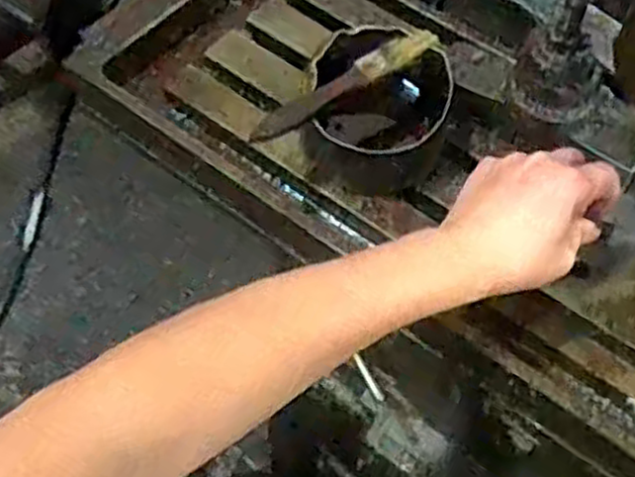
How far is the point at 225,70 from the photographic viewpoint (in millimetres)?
628

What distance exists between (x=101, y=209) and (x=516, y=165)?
1.354 m

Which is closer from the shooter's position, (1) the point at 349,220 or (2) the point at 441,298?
(2) the point at 441,298

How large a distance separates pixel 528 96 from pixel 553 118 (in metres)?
0.022

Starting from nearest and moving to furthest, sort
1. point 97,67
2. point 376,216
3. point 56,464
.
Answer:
1. point 56,464
2. point 376,216
3. point 97,67

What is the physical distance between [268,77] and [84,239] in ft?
3.705

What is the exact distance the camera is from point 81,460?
0.938 feet

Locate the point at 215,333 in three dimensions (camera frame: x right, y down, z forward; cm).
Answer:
(-4.3, 3.9, 33.4)

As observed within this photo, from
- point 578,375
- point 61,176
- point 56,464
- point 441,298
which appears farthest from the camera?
point 61,176

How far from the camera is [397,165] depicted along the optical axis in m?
0.543

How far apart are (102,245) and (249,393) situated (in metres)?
1.418

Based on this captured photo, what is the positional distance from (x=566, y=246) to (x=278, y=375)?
192mm

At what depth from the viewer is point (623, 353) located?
0.480 m

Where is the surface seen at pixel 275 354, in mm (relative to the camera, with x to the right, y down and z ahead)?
(-18, 49, 335)

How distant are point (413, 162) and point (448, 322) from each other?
0.387 ft

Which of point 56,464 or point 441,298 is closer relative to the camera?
point 56,464

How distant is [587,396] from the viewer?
1.603 feet

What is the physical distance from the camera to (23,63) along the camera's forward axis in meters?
1.582

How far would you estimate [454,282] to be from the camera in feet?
1.307

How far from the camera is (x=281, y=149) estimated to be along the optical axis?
22.20 inches

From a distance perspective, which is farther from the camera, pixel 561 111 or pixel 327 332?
pixel 561 111

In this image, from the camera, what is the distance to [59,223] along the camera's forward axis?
161.8 centimetres

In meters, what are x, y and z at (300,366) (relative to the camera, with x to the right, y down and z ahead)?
(-0.007, 0.057, 0.350)
